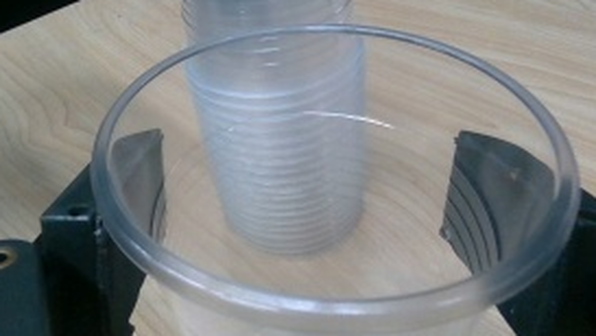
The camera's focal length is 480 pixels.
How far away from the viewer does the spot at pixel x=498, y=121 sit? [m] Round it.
about 0.10 metres
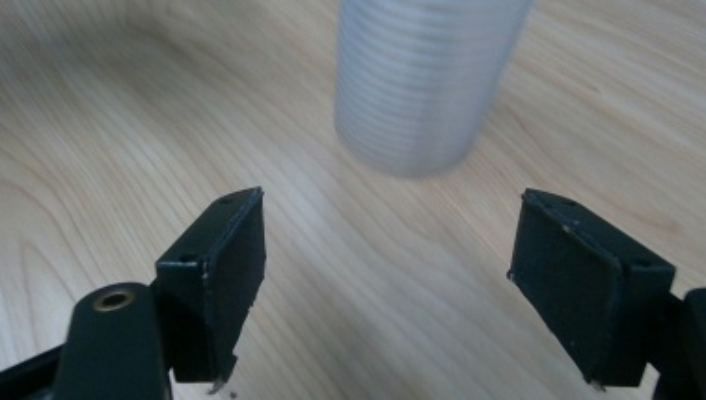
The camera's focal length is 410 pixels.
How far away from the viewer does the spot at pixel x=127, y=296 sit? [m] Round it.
about 0.07 metres
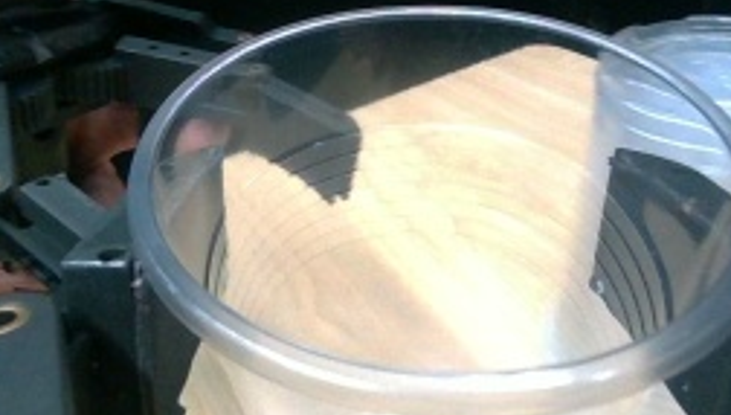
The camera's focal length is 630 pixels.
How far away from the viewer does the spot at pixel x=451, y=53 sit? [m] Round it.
about 0.12 metres
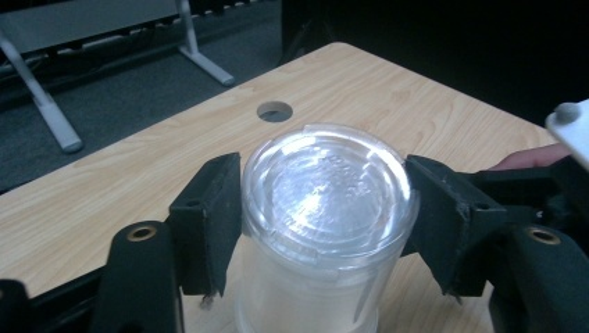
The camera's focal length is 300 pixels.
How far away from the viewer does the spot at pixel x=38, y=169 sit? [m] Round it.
about 1.09 metres
